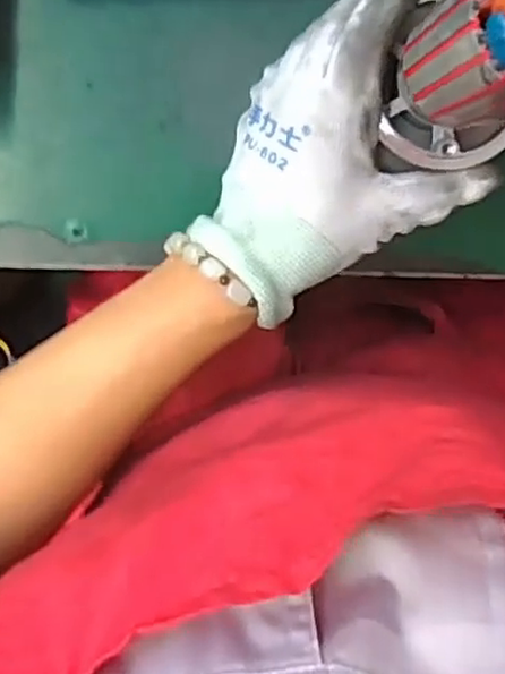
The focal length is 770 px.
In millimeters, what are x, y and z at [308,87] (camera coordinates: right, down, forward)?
(24, -107, 318)

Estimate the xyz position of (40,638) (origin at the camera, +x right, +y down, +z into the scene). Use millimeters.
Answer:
(-58, 81, 231)

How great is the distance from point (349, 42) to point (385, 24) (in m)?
0.017

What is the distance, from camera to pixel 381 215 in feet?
1.098

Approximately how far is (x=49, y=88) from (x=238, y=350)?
0.179 m

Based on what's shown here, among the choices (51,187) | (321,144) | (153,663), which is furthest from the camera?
(51,187)

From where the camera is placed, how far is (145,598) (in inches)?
8.94

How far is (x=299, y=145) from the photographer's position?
319 mm

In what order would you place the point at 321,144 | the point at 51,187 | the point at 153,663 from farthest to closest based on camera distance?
the point at 51,187 → the point at 321,144 → the point at 153,663

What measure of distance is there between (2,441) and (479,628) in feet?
0.644

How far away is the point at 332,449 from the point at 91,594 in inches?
3.34

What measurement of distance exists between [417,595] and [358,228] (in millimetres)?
153

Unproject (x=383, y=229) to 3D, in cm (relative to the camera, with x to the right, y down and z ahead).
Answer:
(5.8, -4.9, 33.7)

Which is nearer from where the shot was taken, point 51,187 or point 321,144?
point 321,144

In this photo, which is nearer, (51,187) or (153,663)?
(153,663)

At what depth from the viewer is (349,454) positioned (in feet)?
0.842

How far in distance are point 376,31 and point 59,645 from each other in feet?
0.809

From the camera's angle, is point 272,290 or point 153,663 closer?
point 153,663

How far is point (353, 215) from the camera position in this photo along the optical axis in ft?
1.085

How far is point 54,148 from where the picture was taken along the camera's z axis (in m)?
0.416

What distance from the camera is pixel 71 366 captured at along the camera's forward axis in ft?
1.103

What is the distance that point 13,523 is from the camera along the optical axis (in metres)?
0.329

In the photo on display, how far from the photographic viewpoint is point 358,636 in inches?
9.18
